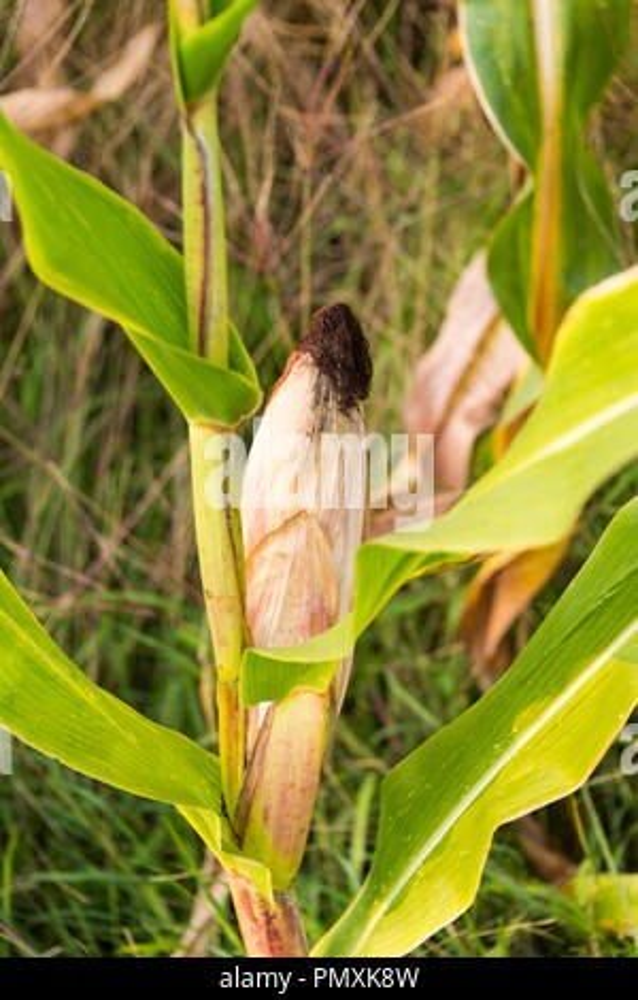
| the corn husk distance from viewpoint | 30.2 inches |
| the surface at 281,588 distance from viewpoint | 30.3 inches |
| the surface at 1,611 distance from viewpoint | 29.9 inches |
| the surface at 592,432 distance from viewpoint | 27.1 inches |
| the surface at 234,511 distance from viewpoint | 30.0 inches |
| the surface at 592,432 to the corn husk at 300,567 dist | 5.9 inches |
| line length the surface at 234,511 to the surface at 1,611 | 4.3 inches |
